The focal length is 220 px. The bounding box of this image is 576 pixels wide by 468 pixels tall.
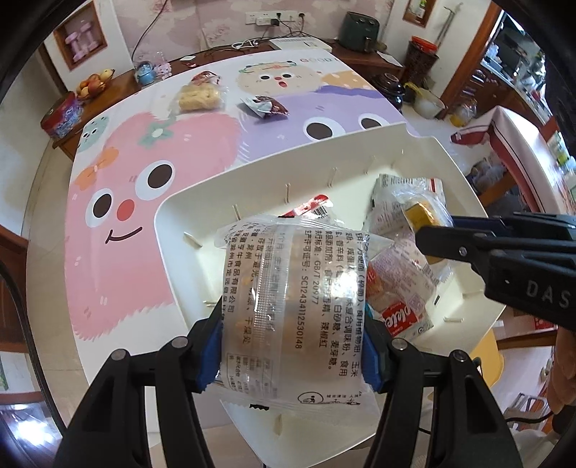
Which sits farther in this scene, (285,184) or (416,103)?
(416,103)

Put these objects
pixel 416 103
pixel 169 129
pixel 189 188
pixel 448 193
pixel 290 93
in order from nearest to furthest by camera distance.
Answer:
pixel 189 188 → pixel 448 193 → pixel 169 129 → pixel 290 93 → pixel 416 103

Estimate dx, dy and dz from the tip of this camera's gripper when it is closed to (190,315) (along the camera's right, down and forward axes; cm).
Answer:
(-7.1, 1.9, 1.9)

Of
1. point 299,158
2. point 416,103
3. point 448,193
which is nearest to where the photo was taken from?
point 299,158

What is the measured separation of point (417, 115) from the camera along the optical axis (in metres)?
1.357

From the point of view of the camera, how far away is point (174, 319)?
8.46 inches

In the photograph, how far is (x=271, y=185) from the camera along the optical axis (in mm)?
213

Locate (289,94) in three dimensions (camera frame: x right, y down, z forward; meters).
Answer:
(0.005, -0.272, 0.336)

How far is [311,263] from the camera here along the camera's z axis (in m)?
0.095

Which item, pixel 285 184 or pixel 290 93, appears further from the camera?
pixel 290 93

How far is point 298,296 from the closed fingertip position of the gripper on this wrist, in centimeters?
4.3

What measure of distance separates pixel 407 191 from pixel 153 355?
9.66 inches

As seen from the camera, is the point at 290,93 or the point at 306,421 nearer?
the point at 306,421

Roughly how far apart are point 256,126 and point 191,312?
0.912ft

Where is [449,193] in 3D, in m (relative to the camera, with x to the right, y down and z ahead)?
(0.203, -0.063, 0.216)

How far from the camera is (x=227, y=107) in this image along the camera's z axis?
318 millimetres

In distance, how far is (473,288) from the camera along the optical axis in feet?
0.707

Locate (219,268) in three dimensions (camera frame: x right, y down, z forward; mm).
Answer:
(-72, 27, 231)

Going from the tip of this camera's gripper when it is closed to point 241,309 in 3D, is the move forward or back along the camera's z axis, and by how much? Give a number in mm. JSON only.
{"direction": "back", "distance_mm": 40}

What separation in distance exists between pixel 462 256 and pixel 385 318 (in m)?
0.139

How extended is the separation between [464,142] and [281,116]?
80.7cm

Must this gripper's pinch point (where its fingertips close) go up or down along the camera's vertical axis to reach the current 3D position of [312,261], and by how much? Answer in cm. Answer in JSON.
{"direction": "up", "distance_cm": 2.7}

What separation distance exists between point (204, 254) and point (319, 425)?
8.54 inches

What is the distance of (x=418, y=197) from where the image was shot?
0.127m

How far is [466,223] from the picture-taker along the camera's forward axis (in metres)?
0.113

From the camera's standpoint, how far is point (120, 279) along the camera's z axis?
22.3 centimetres

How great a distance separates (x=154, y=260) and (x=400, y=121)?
1.526 ft
